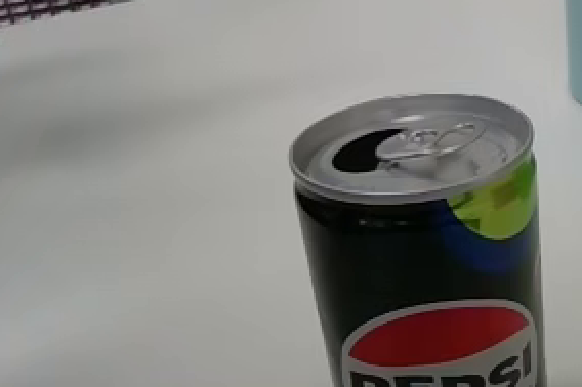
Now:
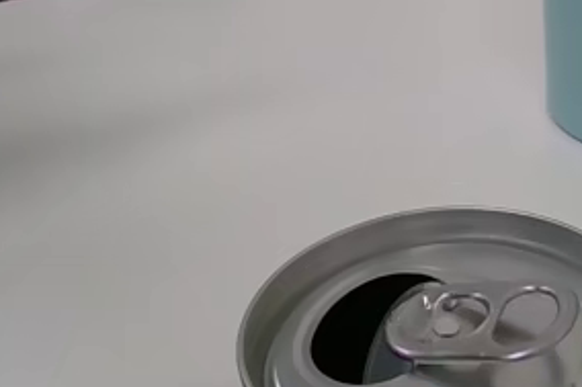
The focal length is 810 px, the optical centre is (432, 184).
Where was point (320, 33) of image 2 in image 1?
[380, 29]
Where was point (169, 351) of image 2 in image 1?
[246, 256]
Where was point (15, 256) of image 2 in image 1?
[127, 194]
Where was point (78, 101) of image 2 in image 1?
[174, 82]
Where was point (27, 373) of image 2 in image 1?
[140, 269]
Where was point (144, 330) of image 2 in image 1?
[227, 243]
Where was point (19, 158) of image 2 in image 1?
[127, 125]
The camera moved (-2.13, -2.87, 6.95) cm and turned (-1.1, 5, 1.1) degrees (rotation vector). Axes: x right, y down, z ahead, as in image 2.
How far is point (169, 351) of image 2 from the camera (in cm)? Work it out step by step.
Match in image 1: (246, 256)
Lens distortion: small
Corrected for the turn = (246, 256) rotated by (1.1, -5, -1.1) degrees = (172, 246)
Disparity in y = 246 - 351 = -105 px
Pixels from centre = 246 - 184 = 62 px
Depth = (focal length * move down - pixels from centre * move ahead) / disparity = (810 * (-2.87) - 62 * 6.95) / (-105) = (-2324.7 - 430.9) / (-105) = -2755.6 / (-105) = 26.2 cm
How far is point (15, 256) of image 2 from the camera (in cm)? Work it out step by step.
Match in image 1: (127, 194)
Lens distortion: small
Corrected for the turn = (127, 194) rotated by (1.1, -5, -1.1) degrees = (43, 185)
Disparity in y = 185 - 256 = -71 px
Pixels from centre = 185 - 184 = 1 px
Depth = (focal length * move down - pixels from centre * move ahead) / disparity = (810 * (-2.87) - 1 * 6.95) / (-71) = (-2324.7 - 6.95) / (-71) = -2331.65 / (-71) = 32.8 cm
